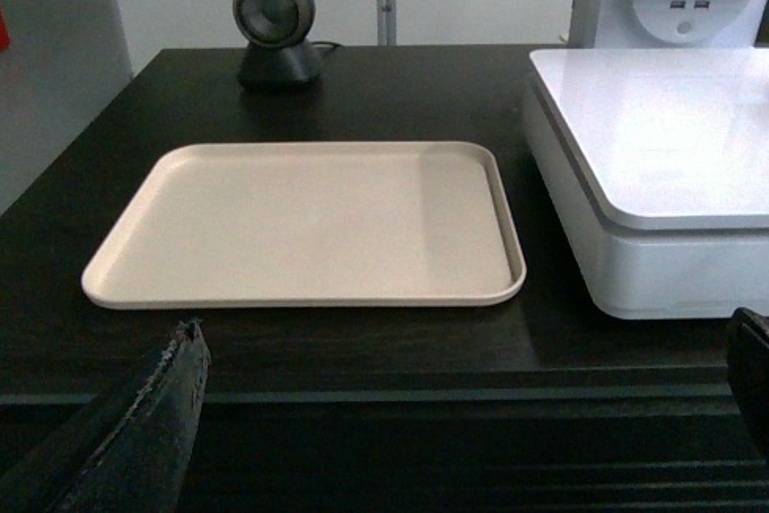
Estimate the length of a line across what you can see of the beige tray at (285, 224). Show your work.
True size ≈ 30.1 cm
Endpoints: (115, 226), (511, 223)
Size in the image = √((511 - 115)² + (226 - 223)²) = 396 px
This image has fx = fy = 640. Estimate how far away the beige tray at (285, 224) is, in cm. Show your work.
Distance from the camera = focal length · true size / size in the image = 640 · 30.1 / 396 = 48.6 cm
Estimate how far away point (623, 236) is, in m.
0.361
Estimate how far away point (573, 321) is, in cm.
40.4
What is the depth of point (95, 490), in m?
0.070
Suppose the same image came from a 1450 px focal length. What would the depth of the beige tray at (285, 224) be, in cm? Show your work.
Distance from the camera = focal length · true size / size in the image = 1450 · 30.1 / 396 = 110.2 cm
